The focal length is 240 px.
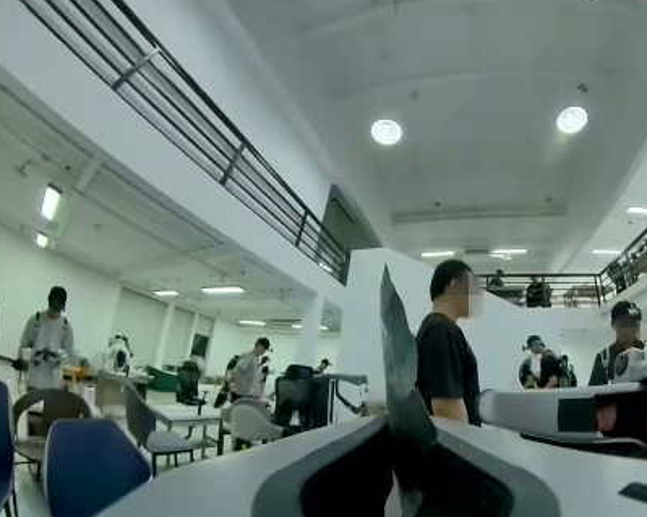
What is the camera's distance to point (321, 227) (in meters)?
5.15

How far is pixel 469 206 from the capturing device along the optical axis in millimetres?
6600

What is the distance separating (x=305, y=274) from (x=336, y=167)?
2589 mm

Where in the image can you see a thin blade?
(393, 355)

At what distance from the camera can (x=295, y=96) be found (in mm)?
4173

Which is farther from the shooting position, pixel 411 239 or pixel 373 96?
pixel 411 239

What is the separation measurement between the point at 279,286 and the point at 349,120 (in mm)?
3985

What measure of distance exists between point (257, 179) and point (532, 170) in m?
6.26

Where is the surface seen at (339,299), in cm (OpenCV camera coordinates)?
(32.6, 85.2, 519.1)

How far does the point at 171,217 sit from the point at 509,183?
7.38 meters

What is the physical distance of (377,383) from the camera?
4.00 m

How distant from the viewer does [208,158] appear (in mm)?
2946

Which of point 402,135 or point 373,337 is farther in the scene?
point 402,135

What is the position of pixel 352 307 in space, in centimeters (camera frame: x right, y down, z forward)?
(58.6, 100.9, 505.5)

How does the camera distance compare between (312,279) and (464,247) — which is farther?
(464,247)

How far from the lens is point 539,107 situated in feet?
11.33

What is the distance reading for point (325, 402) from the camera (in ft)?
10.06

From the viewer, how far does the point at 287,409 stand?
8.860ft
